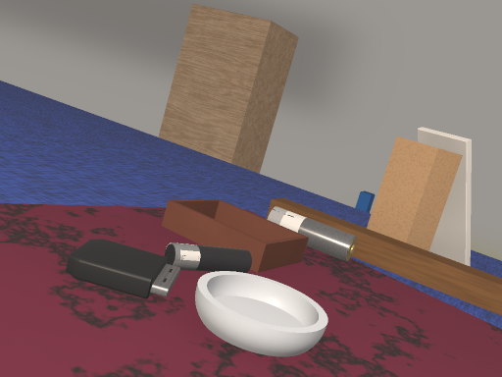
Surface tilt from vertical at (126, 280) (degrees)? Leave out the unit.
2
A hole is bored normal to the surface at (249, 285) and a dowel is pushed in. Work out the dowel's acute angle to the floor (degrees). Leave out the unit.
7
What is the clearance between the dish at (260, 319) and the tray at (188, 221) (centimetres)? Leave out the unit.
4.8
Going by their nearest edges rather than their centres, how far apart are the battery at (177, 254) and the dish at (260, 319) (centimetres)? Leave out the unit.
2.6
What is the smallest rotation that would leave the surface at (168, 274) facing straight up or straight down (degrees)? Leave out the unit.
0
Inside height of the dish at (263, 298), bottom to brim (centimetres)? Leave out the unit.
1.0
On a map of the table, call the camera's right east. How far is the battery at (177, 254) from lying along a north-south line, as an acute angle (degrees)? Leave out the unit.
56
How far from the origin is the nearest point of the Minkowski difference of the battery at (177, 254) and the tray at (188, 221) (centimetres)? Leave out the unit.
0.9
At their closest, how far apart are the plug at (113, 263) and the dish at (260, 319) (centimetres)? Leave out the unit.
1.2
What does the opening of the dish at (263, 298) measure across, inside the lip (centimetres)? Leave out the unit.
5.4
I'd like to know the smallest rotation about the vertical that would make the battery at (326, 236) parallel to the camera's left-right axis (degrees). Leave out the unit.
26
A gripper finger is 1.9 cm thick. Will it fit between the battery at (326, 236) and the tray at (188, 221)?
Yes.
